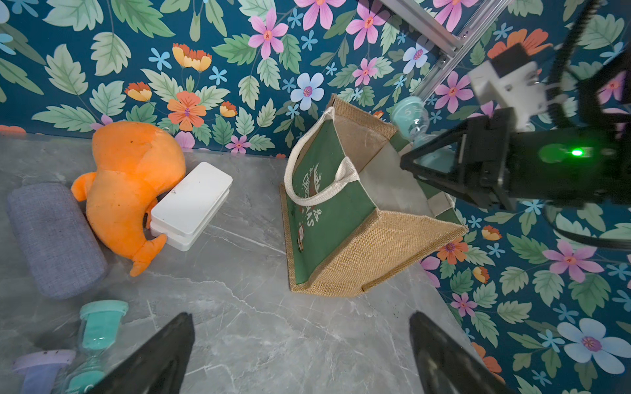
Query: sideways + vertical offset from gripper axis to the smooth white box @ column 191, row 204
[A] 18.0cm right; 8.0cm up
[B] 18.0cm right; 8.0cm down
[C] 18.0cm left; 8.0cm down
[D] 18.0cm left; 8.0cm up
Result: C
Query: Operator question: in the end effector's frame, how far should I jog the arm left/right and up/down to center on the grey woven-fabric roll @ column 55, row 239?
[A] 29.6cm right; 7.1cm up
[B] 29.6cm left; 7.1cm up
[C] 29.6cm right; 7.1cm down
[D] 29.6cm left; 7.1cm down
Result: D
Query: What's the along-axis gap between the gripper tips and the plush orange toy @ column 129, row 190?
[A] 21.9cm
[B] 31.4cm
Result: A
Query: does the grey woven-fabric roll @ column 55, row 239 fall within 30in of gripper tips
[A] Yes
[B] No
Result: A
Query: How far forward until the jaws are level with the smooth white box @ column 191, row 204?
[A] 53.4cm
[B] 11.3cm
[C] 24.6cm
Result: C
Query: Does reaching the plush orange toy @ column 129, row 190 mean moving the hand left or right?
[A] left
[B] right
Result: A
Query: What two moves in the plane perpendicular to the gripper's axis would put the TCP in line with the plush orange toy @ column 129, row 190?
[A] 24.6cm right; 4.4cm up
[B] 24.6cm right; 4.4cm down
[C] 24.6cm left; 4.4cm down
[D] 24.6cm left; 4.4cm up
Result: C
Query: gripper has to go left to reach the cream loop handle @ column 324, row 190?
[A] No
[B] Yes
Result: A
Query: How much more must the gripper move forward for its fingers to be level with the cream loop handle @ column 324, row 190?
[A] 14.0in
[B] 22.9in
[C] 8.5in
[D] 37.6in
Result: C
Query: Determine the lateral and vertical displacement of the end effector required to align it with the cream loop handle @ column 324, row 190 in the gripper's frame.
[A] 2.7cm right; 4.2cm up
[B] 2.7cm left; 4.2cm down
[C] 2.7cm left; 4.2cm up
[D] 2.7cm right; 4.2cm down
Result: D
